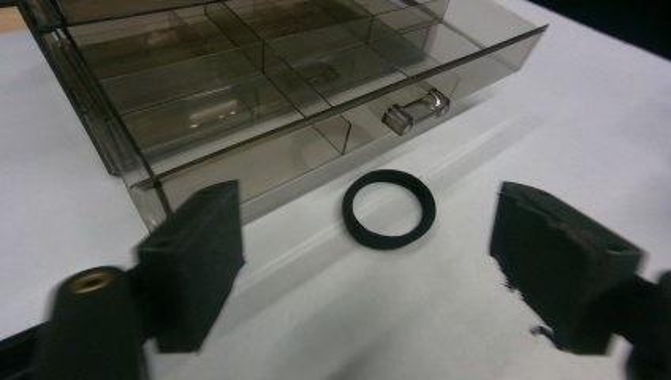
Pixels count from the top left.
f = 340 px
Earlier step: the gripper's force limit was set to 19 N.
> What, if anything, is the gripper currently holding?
Nothing; it is empty.
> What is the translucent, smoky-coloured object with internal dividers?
It is a plastic drawer with several compartments.
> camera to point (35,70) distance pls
0.217 m
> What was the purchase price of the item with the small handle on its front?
Cannot be determined from the photo.
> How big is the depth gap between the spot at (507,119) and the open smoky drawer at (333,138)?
0.104 m
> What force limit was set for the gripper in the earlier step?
19 N.
